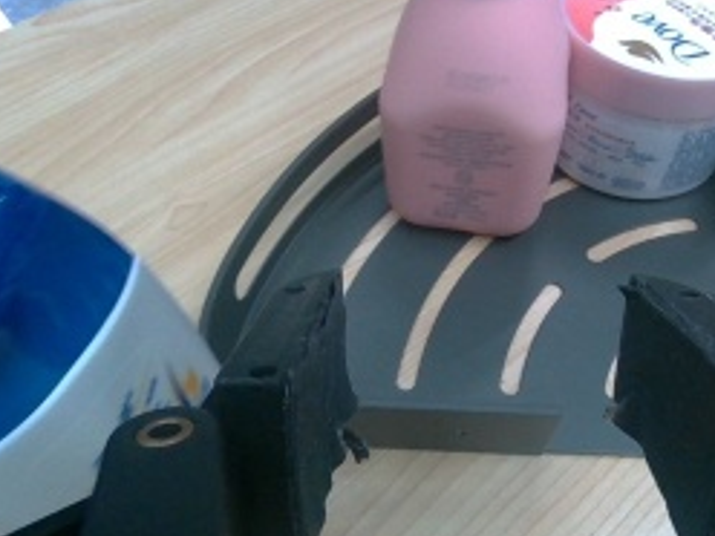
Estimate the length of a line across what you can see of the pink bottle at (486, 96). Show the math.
True size ≈ 6.6 cm
Endpoints: (382, 96), (566, 96)
Size in pixels = 566 − 382 = 184 px
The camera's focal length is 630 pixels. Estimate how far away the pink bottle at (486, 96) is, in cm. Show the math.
Depth = focal length × true size ÷ size in pixels = 630 × 6.6 ÷ 184 = 22.6 cm
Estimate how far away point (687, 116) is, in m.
0.248
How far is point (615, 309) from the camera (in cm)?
26.3
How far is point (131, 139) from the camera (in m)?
0.314
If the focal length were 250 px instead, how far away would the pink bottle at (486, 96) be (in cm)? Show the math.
Depth = focal length × true size ÷ size in pixels = 250 × 6.6 ÷ 184 = 9.0 cm
